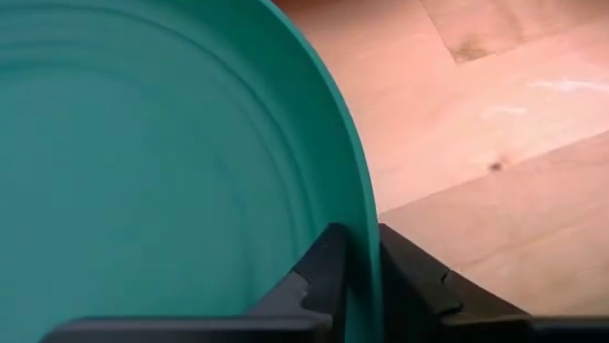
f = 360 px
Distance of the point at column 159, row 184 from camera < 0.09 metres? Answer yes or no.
no

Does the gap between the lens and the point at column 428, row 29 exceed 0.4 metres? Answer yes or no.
no

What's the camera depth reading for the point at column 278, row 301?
Along the camera's viewing axis, the point at column 278, row 301 is 0.061 metres out.

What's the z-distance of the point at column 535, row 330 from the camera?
From the lens, the point at column 535, row 330 is about 0.033 metres away.

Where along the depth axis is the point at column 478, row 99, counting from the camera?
Relative to the camera, the point at column 478, row 99 sits at a depth of 0.141 metres.

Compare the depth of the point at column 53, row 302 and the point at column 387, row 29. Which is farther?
Checking the point at column 53, row 302 against the point at column 387, row 29, the farther from the camera turns out to be the point at column 387, row 29.

